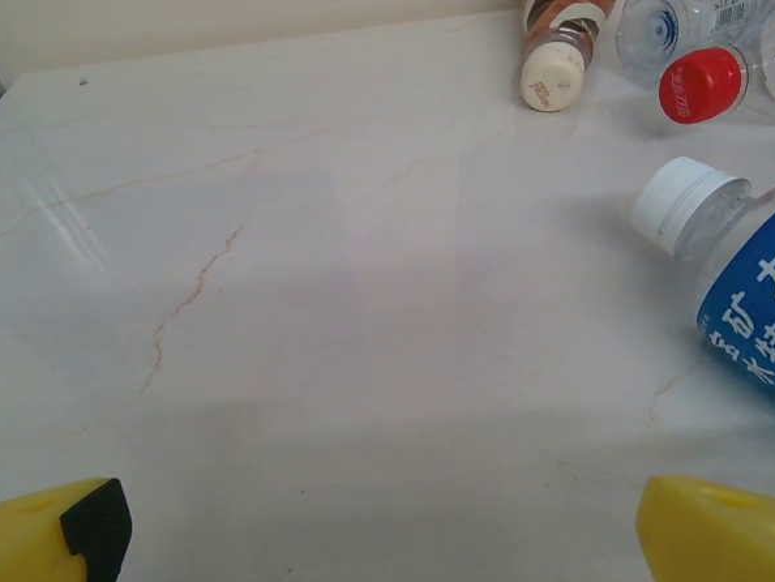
Prompt: If you guide a person facing the camera toward the blue-labelled bottle at <698, 212> by clock directions, with 12 straight ahead, is it closer to 3 o'clock or 9 o'clock?
Response: 9 o'clock

Prompt: Scanning the camera image from right to left, does the blue-labelled bottle at <698, 212> show up later than the gripper?
Response: no

